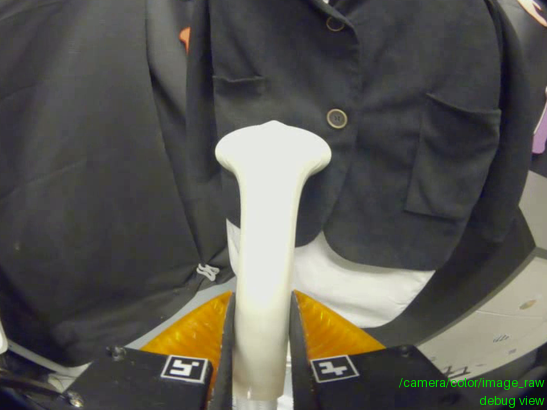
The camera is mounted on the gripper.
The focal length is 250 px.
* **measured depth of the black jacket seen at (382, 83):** 198 millimeters
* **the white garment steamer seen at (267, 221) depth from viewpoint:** 140 millimeters
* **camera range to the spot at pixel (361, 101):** 219 millimeters
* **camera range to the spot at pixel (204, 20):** 253 millimeters
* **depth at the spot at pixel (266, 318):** 114 millimeters
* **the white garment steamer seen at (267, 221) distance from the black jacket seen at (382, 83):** 193 millimeters
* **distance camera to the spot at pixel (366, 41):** 180 millimeters
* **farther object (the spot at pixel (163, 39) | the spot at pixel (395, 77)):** The spot at pixel (163, 39)
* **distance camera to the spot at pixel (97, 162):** 694 millimeters
